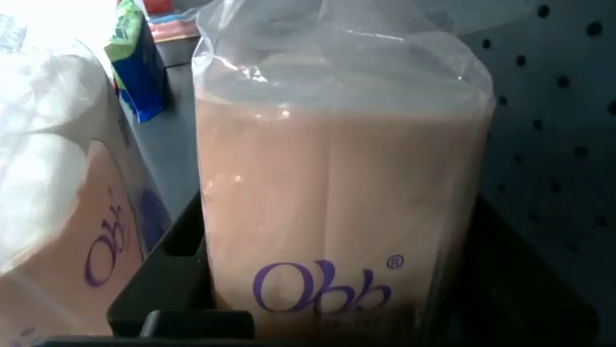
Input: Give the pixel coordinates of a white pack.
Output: (52, 212)
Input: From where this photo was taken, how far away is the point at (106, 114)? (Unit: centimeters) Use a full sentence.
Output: From the viewpoint of this photo, the point at (106, 114) is 17.1 centimeters away.
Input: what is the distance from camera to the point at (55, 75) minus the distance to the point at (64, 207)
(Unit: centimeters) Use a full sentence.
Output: The distance from the camera to the point at (55, 75) exceeds that to the point at (64, 207) by 4.7 centimeters.
